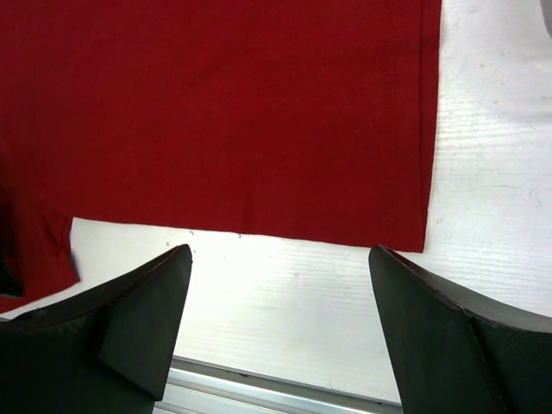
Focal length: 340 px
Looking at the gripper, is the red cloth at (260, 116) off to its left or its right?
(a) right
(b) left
b
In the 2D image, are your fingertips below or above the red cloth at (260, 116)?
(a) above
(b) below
b
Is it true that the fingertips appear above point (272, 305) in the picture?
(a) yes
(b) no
a
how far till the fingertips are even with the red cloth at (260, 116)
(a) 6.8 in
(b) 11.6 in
a
